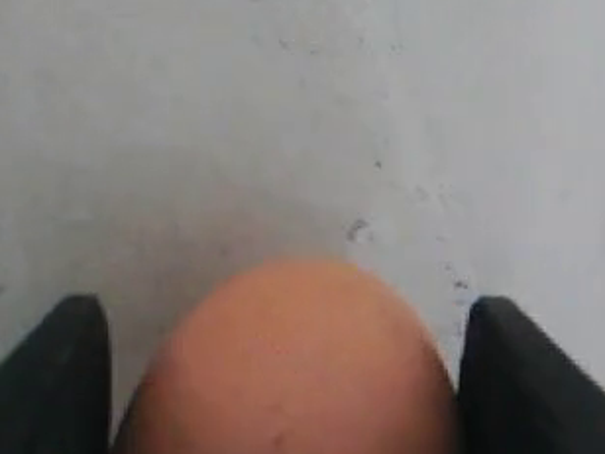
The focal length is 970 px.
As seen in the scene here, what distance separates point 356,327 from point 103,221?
4.1cm

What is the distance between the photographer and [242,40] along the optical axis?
13.3cm

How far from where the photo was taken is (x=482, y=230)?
0.508 feet

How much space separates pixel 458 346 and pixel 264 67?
56 mm

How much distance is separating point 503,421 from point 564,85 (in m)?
0.070

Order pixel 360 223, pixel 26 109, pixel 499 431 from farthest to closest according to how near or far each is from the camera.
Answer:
pixel 360 223 > pixel 26 109 > pixel 499 431

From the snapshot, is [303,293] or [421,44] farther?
[421,44]

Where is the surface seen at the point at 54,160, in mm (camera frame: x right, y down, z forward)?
(-33, -9, 128)

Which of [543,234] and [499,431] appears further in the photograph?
[543,234]

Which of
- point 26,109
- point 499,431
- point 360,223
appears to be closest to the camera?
point 499,431

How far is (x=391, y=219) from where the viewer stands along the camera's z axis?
0.486 ft

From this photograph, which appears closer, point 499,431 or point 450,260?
point 499,431

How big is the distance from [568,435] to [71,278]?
71 mm

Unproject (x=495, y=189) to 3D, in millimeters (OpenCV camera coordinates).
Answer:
(31, -6, 154)

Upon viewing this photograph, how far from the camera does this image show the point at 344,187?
0.144m

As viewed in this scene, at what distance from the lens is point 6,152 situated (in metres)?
0.125

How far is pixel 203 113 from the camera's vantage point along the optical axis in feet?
0.438

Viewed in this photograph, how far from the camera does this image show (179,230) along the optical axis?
0.447ft

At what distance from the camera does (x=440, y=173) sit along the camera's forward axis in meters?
0.150

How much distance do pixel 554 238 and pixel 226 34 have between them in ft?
0.215

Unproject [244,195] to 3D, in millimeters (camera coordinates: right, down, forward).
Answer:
(-8, -4, 139)

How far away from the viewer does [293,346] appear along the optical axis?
4.24 inches

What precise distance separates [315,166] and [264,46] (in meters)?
0.019
